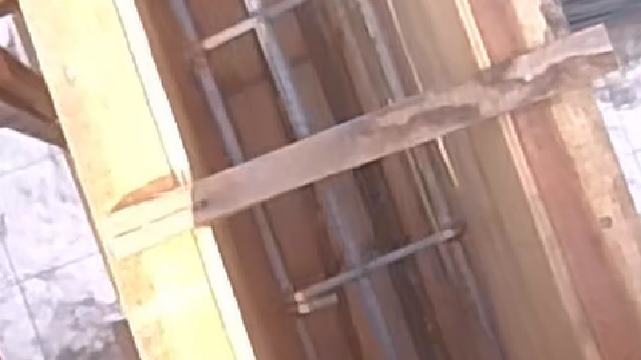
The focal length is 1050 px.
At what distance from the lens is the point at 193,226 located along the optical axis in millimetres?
668

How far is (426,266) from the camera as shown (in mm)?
1037

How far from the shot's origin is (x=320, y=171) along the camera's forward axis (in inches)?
26.04

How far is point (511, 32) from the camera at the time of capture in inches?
27.11

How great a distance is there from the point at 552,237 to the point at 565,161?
0.168ft

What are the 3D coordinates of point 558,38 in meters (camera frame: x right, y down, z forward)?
(0.158, -0.094, 0.687)

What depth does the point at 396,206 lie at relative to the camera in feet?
3.43

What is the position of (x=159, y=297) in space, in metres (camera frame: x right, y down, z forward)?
(-0.102, 0.075, 0.680)

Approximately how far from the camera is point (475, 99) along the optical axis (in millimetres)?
667

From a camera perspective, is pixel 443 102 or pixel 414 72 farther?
pixel 414 72

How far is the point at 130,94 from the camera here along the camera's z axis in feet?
2.25

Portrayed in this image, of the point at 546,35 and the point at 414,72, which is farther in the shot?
the point at 414,72

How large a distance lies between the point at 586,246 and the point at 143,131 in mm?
300

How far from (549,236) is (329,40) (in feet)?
1.35

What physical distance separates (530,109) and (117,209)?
0.907ft

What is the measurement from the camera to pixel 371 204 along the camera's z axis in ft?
3.43

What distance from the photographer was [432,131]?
669 millimetres

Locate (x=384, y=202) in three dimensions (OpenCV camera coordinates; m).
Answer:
(0.064, 0.022, 1.045)

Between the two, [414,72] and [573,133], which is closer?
[573,133]

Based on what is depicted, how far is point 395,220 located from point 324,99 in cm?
14.0

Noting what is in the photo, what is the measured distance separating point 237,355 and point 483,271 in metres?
0.30
